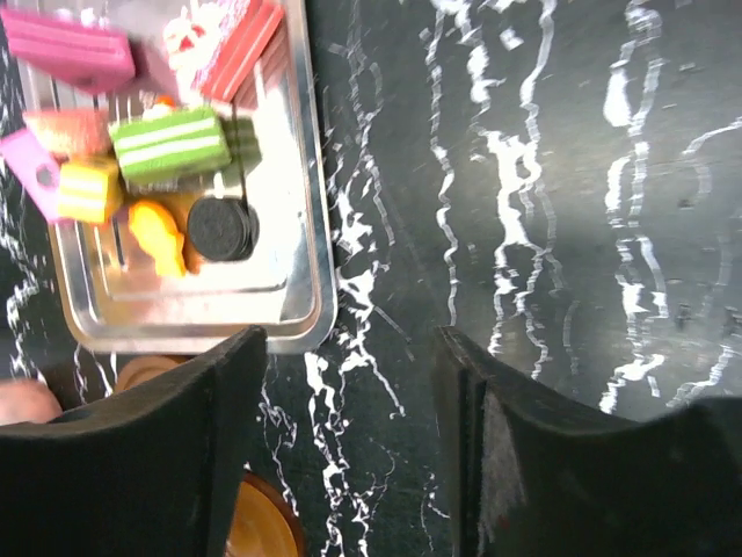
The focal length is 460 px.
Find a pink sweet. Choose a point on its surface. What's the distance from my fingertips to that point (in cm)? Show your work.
Where the fingertips would meet: at (346, 334), depth ≈ 14.9 cm
Pink sweet: at (35, 167), depth ≈ 32.6 cm
Forward = object depth - fingertip depth = 32.6 - 14.9 = 17.7 cm
Right of the fingertips ≈ -23.6 cm
Down from the fingertips ≈ -10.0 cm
Distance = √(forward² + right² + down²) = √(17.7² + (-23.6)² + (-10.0)²) = 31.1 cm
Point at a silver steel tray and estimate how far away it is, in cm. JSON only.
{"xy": [122, 308], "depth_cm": 37.4}
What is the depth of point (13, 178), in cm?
40.1
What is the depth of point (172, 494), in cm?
8.1
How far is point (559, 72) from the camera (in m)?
0.23
